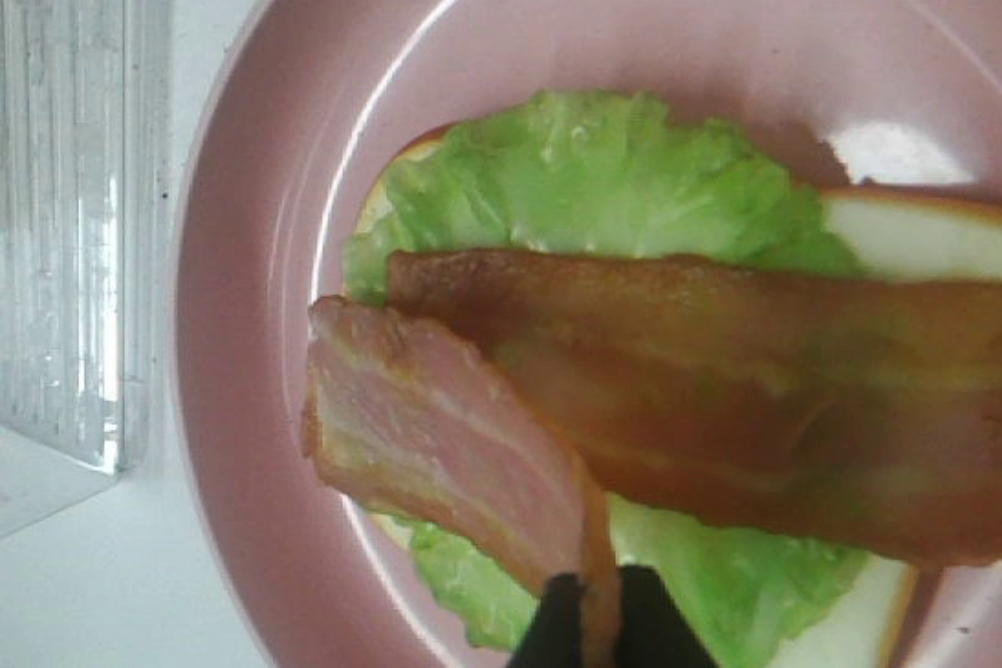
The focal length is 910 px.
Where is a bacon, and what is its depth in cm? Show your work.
Pixel: (893, 420)
Opposite edges: (723, 523), (745, 270)
Size in the image = √((745 − 723)² + (523 − 270)²) = 254 px
Real size ≈ 4.3 cm
Distance from the camera = focal length × real size / size in the image = 910 × 4.3 / 254 = 15.4 cm
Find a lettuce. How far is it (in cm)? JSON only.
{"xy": [568, 172], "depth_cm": 16.4}
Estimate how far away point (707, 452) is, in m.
0.154
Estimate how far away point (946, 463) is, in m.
0.140
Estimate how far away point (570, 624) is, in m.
0.101
